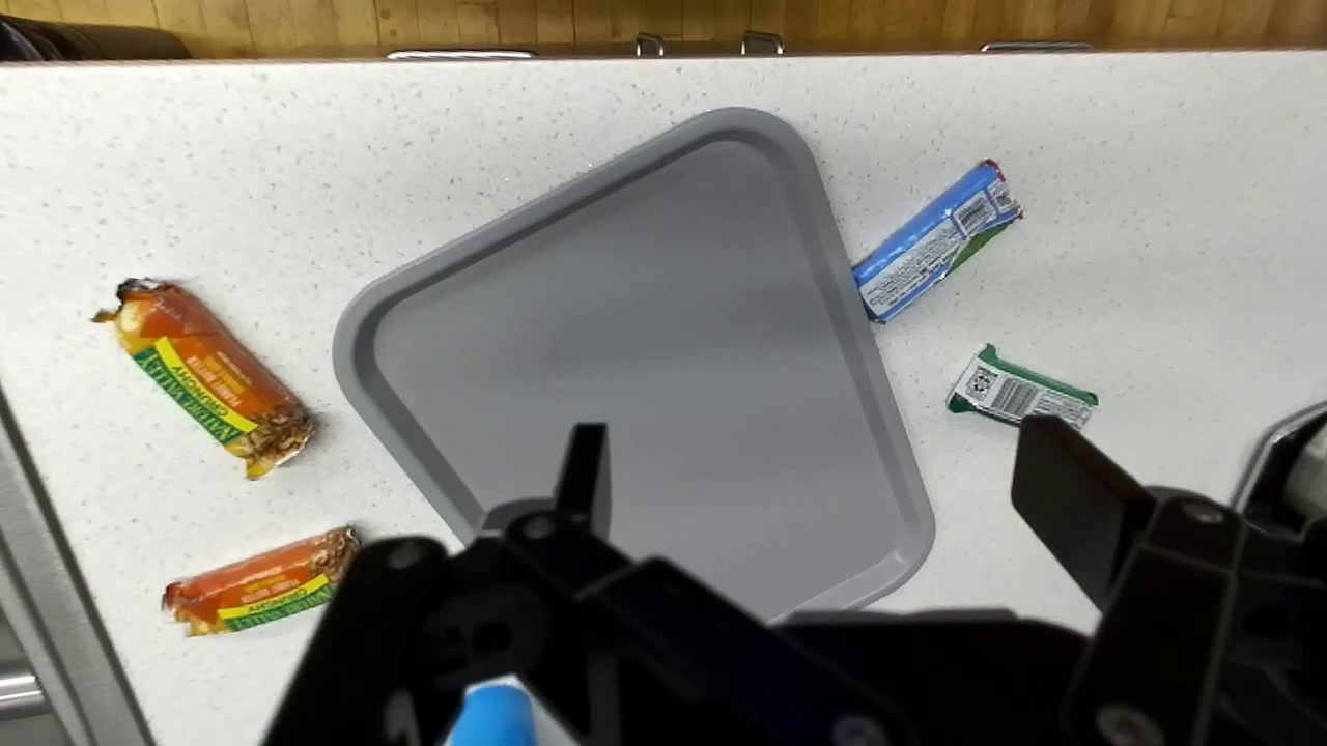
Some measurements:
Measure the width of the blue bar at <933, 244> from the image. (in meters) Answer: Around 0.045 meters
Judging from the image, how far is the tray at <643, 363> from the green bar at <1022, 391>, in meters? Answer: Around 0.284 meters
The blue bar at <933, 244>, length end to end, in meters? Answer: Around 0.116 meters
